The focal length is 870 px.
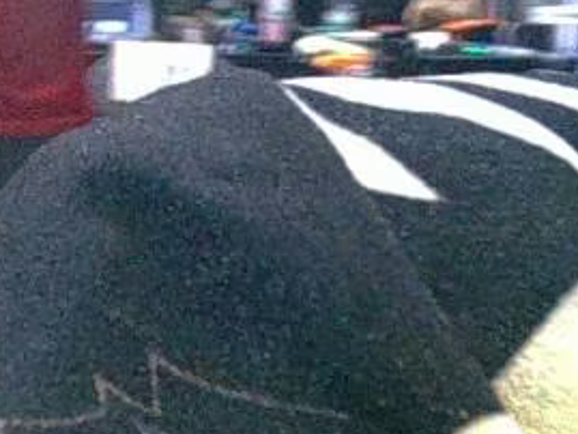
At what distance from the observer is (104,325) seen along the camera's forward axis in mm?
74

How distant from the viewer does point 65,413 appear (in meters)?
0.07

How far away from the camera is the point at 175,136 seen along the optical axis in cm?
7.8

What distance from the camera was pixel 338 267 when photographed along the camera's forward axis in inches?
2.85

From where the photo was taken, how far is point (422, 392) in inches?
2.75

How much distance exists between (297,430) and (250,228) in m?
0.02

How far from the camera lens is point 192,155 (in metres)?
0.08

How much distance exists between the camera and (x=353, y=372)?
0.07 meters

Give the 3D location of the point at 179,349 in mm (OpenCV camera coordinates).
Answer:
(-9, 11, 73)

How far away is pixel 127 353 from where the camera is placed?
0.240ft

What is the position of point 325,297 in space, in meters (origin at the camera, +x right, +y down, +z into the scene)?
(0.003, 0.007, 0.071)

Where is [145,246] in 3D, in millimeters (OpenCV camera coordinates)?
(-12, 3, 75)

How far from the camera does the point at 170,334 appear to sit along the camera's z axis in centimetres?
7.3
